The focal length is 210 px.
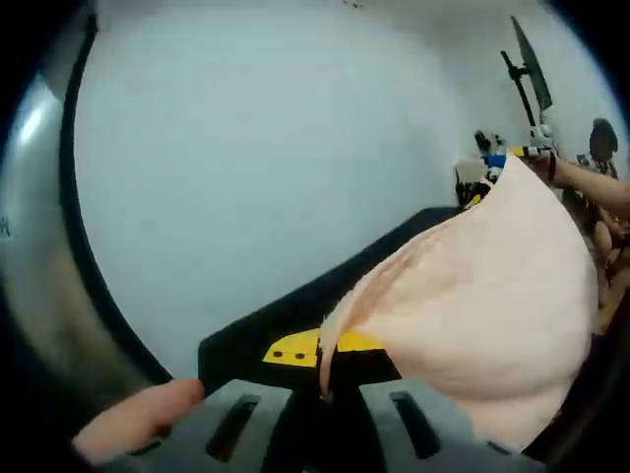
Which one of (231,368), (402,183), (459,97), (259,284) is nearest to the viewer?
(231,368)

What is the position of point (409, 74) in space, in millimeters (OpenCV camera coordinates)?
(566, -1025, 905)

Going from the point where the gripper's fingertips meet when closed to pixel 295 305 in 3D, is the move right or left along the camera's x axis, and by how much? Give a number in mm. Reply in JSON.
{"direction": "left", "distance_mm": 66}

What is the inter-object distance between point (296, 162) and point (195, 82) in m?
0.461

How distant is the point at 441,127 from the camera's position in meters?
1.057

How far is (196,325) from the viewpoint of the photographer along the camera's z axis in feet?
1.646

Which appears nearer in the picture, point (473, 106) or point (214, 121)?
point (214, 121)

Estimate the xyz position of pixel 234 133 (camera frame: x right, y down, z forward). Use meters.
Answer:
(-0.253, -0.314, 0.530)

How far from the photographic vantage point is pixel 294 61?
58.7cm

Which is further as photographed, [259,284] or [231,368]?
[259,284]

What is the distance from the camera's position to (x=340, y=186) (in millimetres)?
716

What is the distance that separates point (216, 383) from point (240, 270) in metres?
0.328

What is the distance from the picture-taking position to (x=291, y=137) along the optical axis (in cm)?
62.0

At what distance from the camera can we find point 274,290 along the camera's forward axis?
24.64 inches

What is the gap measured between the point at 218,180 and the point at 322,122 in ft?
1.359

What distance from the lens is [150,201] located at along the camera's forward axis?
16.59 inches

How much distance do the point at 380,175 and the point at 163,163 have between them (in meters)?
0.782

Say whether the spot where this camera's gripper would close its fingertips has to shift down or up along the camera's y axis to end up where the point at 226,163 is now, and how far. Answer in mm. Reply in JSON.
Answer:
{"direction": "up", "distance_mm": 267}

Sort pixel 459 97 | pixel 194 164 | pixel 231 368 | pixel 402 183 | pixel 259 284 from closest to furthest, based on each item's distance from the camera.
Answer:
pixel 231 368 < pixel 194 164 < pixel 259 284 < pixel 402 183 < pixel 459 97

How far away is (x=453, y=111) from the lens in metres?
1.172

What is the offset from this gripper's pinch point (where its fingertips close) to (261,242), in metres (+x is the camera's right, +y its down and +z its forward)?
(-0.168, -0.038, 0.473)

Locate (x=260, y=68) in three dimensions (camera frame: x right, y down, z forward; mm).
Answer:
(-209, -603, 533)

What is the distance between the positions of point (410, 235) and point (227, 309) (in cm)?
69.7

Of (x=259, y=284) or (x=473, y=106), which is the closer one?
(x=259, y=284)

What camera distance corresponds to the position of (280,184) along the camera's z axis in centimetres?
61.5

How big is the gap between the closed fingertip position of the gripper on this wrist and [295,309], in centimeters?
46.6

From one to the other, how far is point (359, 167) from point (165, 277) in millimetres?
754
